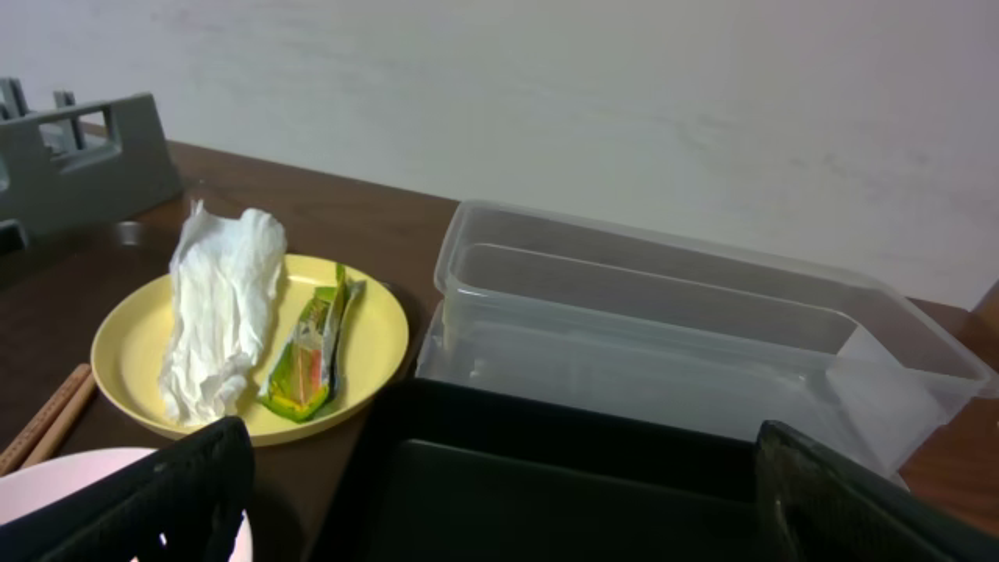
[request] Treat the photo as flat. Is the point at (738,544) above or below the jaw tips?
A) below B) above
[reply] A
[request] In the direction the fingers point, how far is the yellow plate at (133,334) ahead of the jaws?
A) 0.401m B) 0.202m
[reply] B
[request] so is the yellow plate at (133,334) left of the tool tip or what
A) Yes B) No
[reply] A
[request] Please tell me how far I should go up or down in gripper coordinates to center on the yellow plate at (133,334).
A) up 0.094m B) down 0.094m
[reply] B
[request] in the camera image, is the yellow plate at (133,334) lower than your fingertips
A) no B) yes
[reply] A
